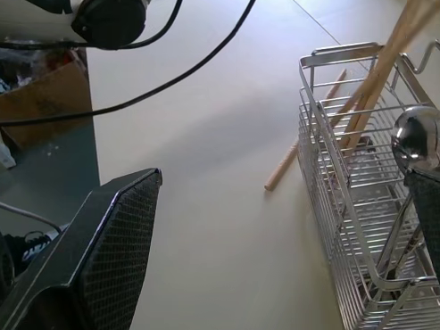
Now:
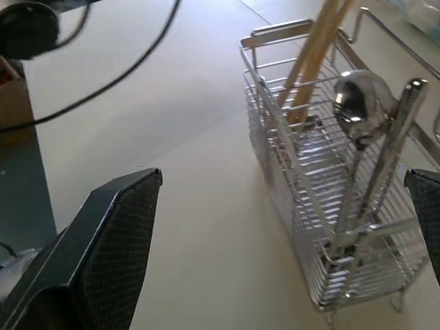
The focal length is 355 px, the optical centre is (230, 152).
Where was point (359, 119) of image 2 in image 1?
[418, 156]
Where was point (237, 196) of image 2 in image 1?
[279, 210]
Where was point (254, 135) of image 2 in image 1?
[302, 150]
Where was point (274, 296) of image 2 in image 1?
[306, 317]
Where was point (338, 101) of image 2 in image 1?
[398, 135]
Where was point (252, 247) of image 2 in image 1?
[289, 263]
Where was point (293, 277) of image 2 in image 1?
[327, 300]
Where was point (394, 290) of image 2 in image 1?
out of view
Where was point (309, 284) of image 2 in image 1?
[343, 311]
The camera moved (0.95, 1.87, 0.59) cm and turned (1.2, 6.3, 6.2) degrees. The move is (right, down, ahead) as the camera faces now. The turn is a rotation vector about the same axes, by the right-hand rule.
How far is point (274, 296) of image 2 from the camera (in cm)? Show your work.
Same point in image 1: (306, 317)
Lens distortion: small
Without the rotation = (306, 317) rotated by (-1.2, -6.3, -6.2) degrees = (284, 316)
Shift in y = 316 − 296 = 20 px
Pixels from centre = 316 − 152 = 164 px
Depth = (focal length × move down − pixels from centre × move ahead) / shift = (355 × 1.87 − 164 × 0.59) / 20 = (663.85 − 96.76) / 20 = 567.09 / 20 = 28.4 cm
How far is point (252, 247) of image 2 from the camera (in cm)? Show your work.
Same point in image 1: (289, 263)
Lens distortion: small
Without the rotation = (289, 263) rotated by (-1.2, -6.3, -6.2) degrees = (262, 265)
Shift in y = 265 − 247 = 18 px
Pixels from centre = 265 − 152 = 113 px
Depth = (focal length × move down − pixels from centre × move ahead) / shift = (355 × 1.87 − 113 × 0.59) / 18 = (663.85 − 66.67) / 18 = 597.18 / 18 = 33.2 cm
